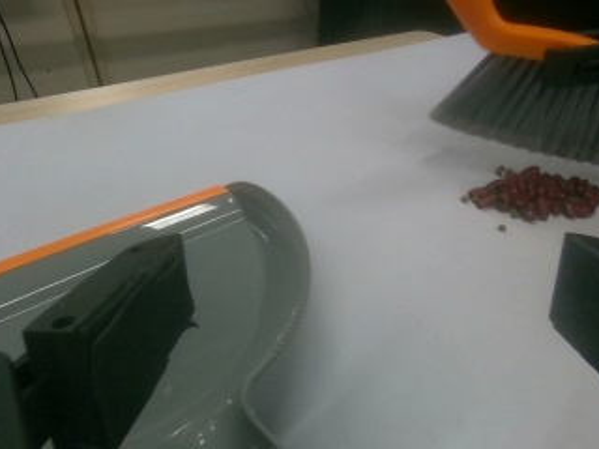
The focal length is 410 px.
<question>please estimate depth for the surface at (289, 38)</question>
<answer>164.8 centimetres</answer>
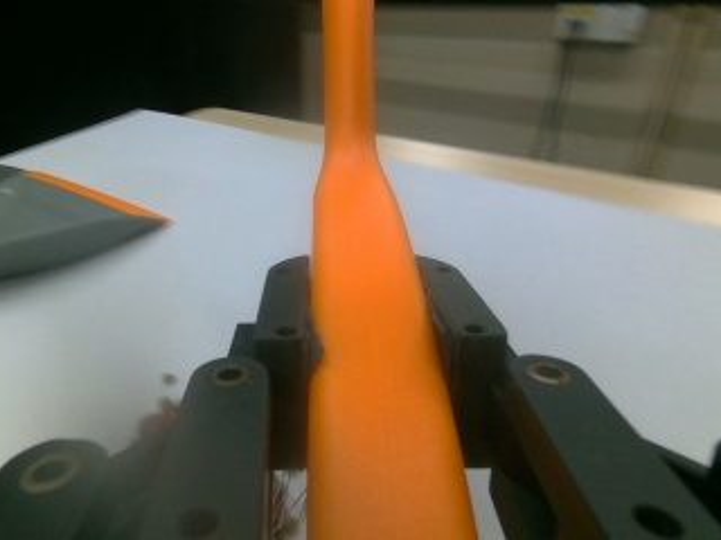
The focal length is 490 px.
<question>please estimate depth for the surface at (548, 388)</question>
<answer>6.8 centimetres</answer>
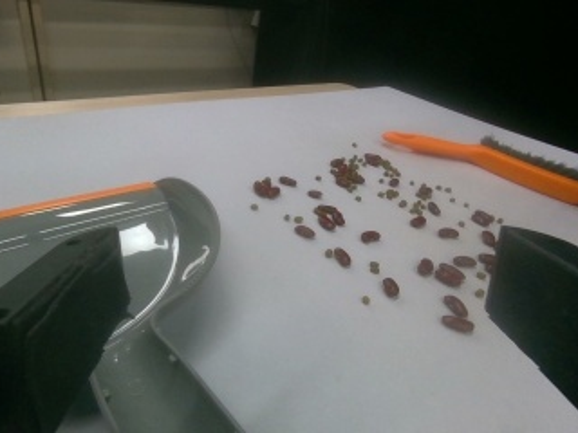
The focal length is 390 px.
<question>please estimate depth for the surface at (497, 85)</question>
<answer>86.9 centimetres</answer>
